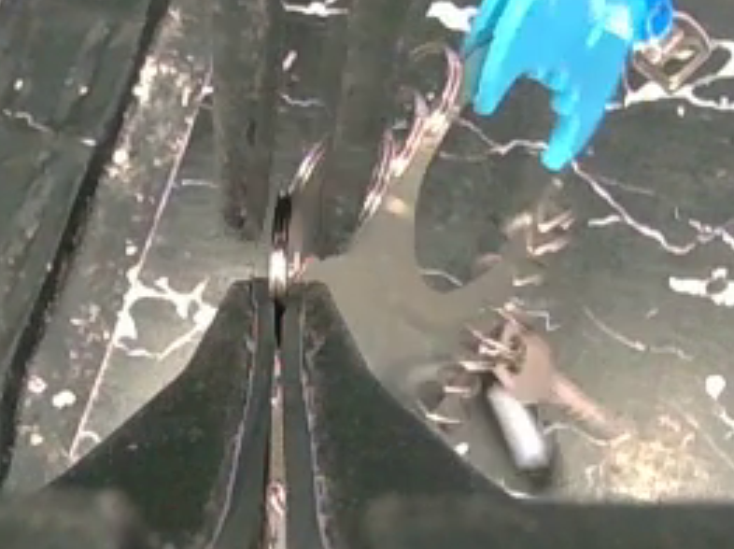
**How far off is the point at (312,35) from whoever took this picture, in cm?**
39.5 cm.

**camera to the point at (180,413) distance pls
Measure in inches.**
3.8 in.

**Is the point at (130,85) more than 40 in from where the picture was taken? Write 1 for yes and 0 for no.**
0

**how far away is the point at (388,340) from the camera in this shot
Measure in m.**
0.377 m.

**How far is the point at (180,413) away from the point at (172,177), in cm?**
30.8 cm.

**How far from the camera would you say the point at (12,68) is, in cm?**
40.7 cm.

